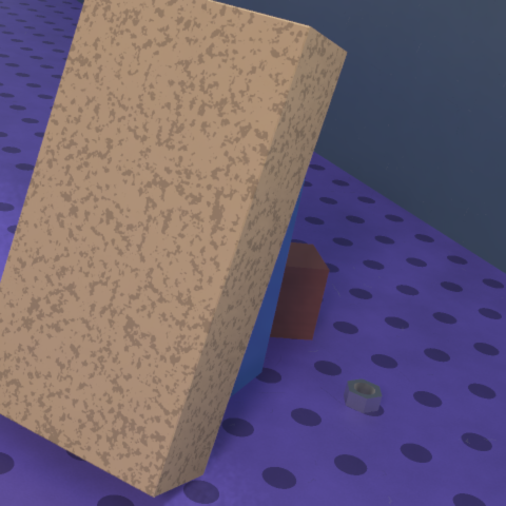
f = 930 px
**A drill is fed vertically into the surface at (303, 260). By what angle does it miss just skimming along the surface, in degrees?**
90°

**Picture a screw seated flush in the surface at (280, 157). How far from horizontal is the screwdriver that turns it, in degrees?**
0°

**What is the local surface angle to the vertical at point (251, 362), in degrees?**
0°

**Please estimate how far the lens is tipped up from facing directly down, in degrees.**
67°

